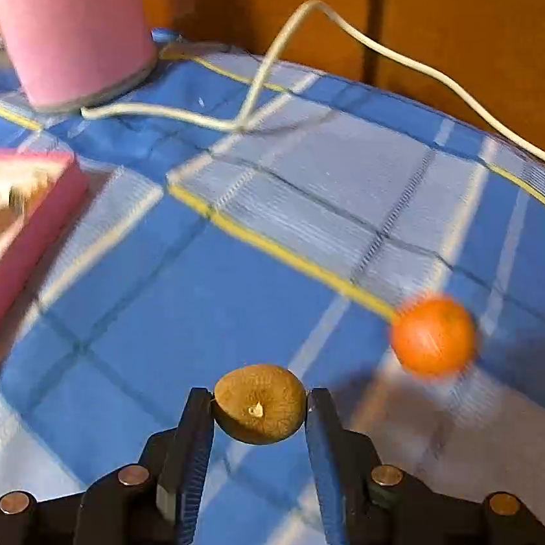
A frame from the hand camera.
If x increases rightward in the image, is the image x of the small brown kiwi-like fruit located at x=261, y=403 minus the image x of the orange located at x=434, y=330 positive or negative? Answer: negative
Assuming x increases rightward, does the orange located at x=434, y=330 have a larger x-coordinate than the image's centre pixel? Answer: yes
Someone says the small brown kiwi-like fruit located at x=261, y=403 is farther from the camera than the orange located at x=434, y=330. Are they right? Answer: no
